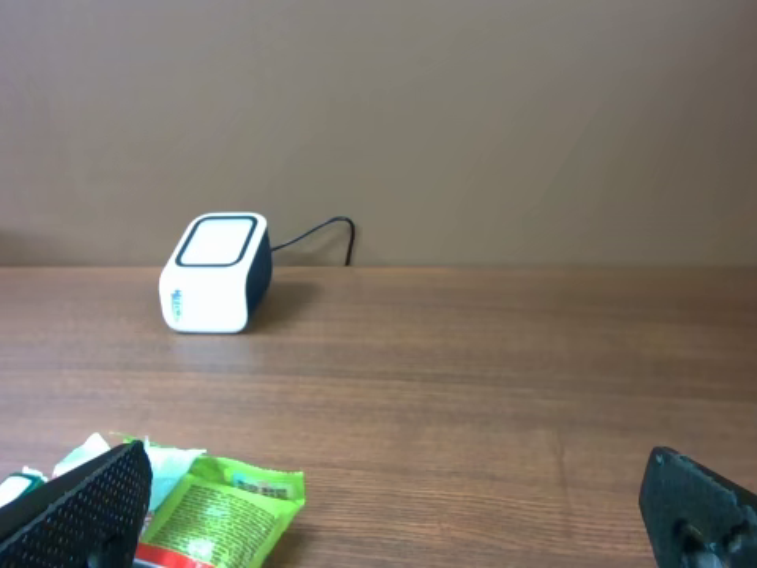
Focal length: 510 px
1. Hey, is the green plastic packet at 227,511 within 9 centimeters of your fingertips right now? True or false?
False
